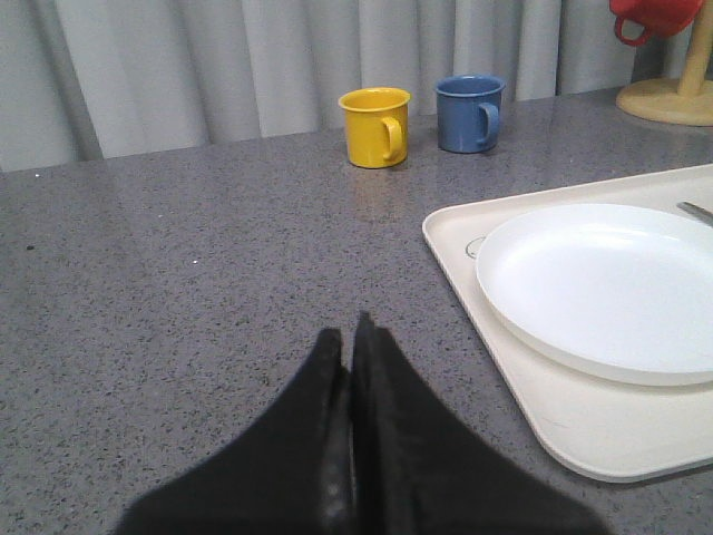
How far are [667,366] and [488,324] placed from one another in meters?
0.103

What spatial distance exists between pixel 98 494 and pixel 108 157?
0.513 metres

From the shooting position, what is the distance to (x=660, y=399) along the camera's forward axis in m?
0.297

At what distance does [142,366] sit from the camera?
355 millimetres

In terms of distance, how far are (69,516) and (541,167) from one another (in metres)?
0.493

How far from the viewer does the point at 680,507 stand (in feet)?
0.806

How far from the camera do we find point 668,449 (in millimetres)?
270

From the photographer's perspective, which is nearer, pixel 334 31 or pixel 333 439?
pixel 333 439

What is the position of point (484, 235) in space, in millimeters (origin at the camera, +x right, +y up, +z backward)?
(105, 6, -455)

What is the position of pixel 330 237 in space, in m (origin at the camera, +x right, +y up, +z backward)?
(-0.024, 0.004, -0.476)

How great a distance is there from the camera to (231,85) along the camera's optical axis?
27.22 inches

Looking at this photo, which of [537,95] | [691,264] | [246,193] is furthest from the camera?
[537,95]

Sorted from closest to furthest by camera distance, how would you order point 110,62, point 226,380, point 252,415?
point 252,415 < point 226,380 < point 110,62

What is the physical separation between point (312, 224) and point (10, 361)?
0.824 feet

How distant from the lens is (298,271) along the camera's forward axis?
0.435 meters

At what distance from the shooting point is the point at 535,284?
0.389m

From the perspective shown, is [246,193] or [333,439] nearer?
[333,439]

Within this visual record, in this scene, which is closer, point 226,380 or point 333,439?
point 333,439

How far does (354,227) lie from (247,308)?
0.438 ft

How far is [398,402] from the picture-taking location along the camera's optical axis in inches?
3.35

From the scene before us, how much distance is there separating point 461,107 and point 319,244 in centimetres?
23.7

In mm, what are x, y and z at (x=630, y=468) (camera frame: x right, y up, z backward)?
(126, -105, -255)

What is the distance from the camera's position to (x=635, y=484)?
0.257 metres
